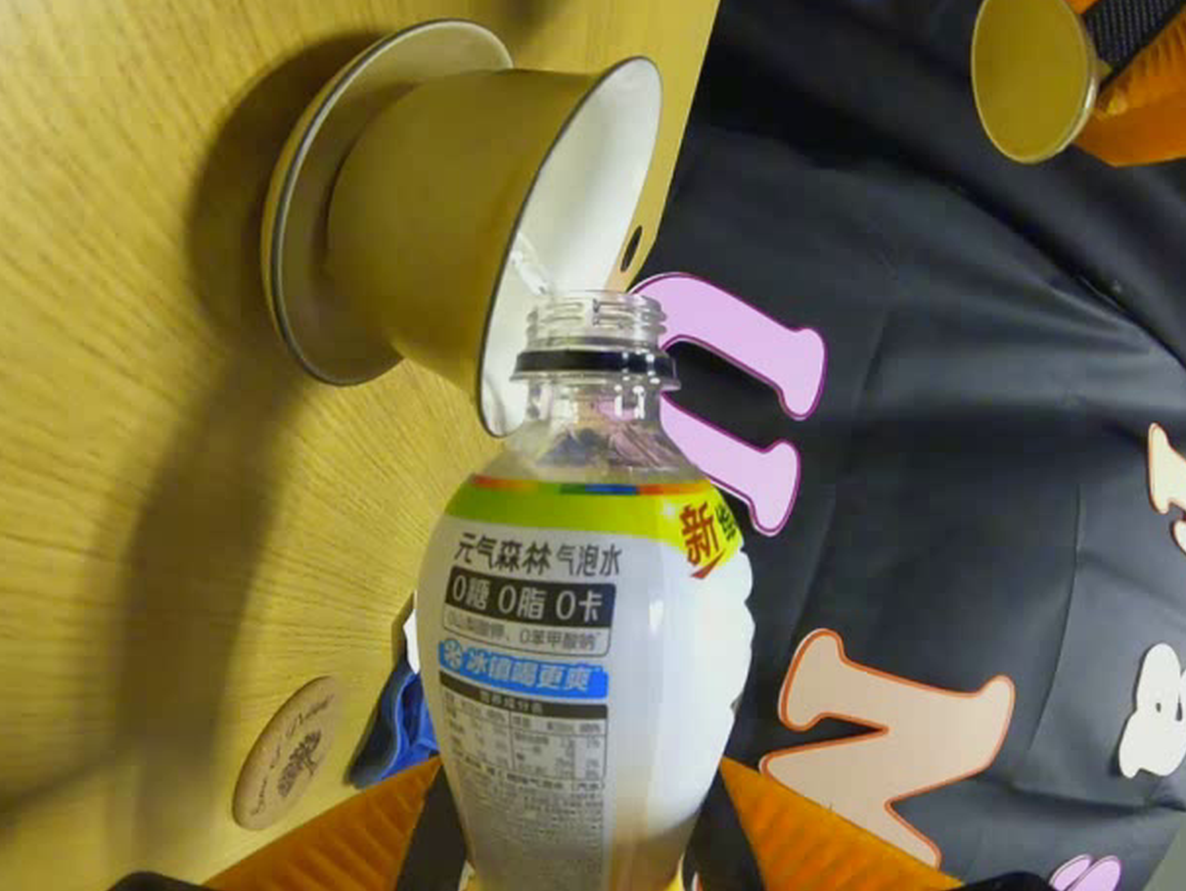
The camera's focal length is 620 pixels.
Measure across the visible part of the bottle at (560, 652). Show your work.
True span: about 5.7 cm
Edges: (423, 652), (748, 652)
Span in pixels = 748 - 423 = 325 px
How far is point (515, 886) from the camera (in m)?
0.11
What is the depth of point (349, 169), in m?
0.11
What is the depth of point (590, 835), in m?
0.10
